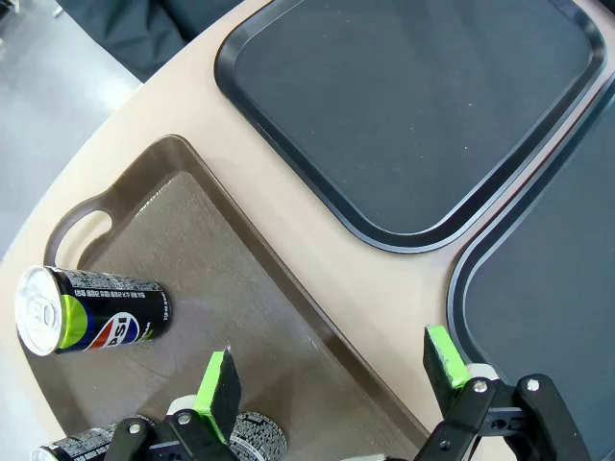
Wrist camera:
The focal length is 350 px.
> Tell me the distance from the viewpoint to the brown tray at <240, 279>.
253 millimetres.
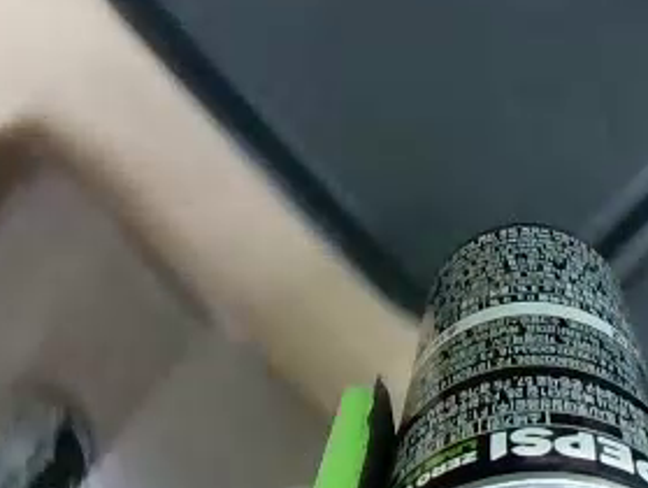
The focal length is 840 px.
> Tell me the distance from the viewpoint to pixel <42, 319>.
359 millimetres.
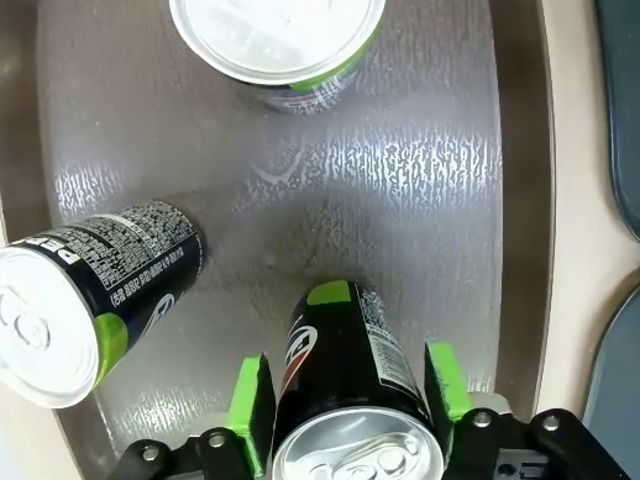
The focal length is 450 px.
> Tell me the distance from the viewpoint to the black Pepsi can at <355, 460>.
109 millimetres.
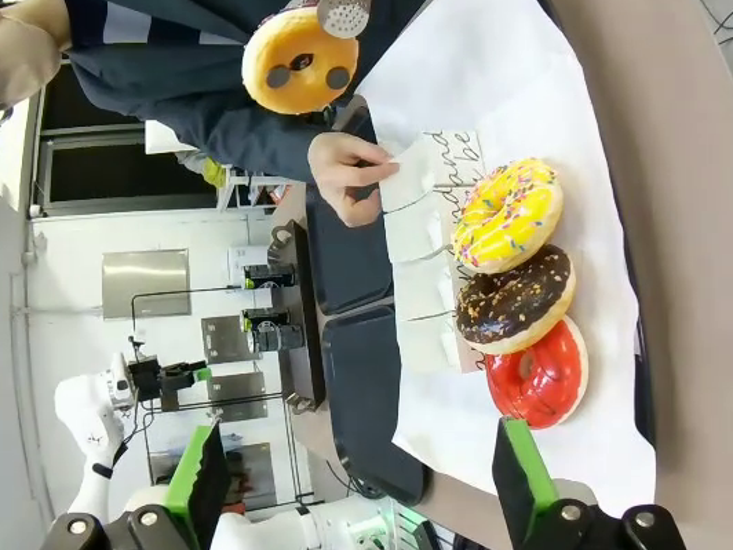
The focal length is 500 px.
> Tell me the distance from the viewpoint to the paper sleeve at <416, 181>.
455 millimetres.
